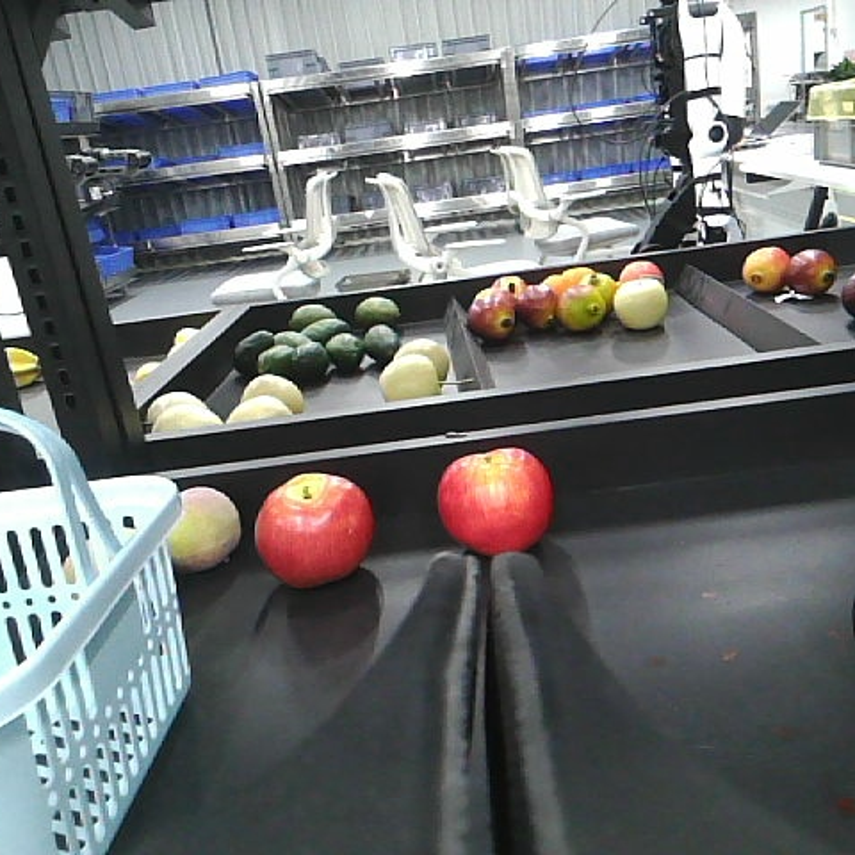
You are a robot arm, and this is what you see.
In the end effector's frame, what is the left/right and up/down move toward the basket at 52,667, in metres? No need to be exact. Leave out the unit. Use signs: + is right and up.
(-0.20, -0.19)
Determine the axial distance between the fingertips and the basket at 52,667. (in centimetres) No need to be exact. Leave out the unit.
24
